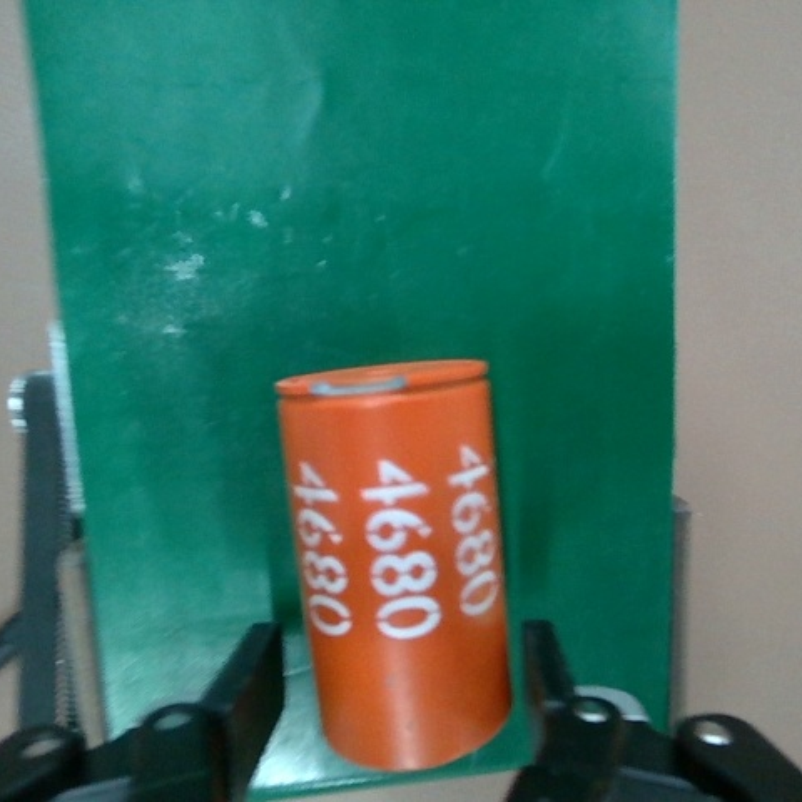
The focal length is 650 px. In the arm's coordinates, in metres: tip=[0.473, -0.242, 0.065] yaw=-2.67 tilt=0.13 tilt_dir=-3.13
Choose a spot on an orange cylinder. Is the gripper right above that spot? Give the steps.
Orange cylinder: at (406, 560)
Spot straight below the gripper: (404, 653)
Gap right in the image ~ 0.000 m
Gap up in the image ~ 0.038 m
Image right, in the arm's axes = (cos(yaw), sin(yaw)) = (cos(-2.67), sin(-2.67)) = (-0.891, -0.454)
Image up, in the arm's axes = (-sin(yaw), cos(yaw)) = (0.454, -0.891)
Move = gap right * image right + gap up * image up = 0.000 * (-0.891, -0.454) + 0.038 * (0.454, -0.891) = (0.017, -0.034) m
Target = tip + move = (0.473, -0.242) + (0.017, -0.034) = (0.490, -0.276) m
Distance to move = sqrt(0.017**2 + (-0.034)**2) = 0.038 m
Lined up (within 0.02 m)? 0.038 >= 0.02, so no
